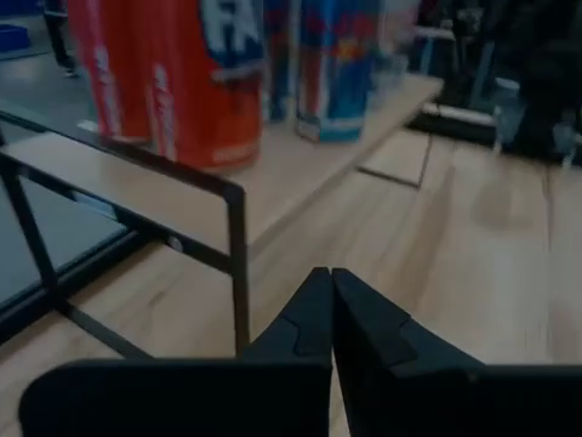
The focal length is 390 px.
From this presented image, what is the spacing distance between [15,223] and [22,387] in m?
1.924

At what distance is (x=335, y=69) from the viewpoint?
0.254 meters

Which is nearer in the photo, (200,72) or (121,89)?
(200,72)

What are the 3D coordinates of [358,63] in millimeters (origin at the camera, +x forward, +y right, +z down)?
(254, 44, -100)

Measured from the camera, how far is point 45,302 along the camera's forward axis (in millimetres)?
331

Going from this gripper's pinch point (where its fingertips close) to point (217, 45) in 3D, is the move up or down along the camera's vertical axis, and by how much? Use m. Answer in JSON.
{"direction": "up", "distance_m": 0.103}

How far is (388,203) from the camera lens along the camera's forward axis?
50.8 cm

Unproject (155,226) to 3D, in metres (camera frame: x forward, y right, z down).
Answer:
(0.194, -0.066, 0.004)

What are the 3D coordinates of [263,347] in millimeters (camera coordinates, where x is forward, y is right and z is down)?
(62, -4, 21)

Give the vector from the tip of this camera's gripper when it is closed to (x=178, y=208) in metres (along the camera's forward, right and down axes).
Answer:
(0.097, -0.072, -0.026)

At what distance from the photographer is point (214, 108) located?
0.681ft

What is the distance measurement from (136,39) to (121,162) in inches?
2.84

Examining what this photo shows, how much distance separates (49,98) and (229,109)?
377.6 centimetres

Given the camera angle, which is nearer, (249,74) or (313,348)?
(313,348)

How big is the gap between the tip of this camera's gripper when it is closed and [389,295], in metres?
0.276

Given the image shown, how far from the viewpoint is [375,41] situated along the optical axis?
256mm

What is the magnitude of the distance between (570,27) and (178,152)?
1.548 feet

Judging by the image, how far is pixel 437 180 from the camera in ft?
1.868

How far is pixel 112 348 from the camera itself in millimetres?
307

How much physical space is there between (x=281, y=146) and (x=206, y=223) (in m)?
0.108

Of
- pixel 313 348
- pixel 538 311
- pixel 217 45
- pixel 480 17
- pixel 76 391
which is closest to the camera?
pixel 76 391

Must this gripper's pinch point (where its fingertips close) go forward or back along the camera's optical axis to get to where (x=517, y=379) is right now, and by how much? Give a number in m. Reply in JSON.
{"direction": "back", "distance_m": 0.074}

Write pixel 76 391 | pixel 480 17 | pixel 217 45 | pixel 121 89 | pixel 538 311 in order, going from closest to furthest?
1. pixel 76 391
2. pixel 217 45
3. pixel 121 89
4. pixel 538 311
5. pixel 480 17

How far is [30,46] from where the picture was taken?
4.498 meters

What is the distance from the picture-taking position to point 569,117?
2.031 ft

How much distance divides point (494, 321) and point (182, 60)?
1.071ft

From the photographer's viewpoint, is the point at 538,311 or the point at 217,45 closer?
the point at 217,45
